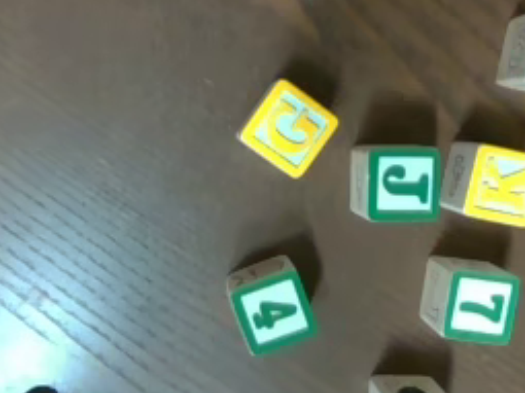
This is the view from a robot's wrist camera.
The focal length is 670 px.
Prompt: Any idea how wide the yellow block at (289,128) is, in m? Digits only.
Response: 0.030

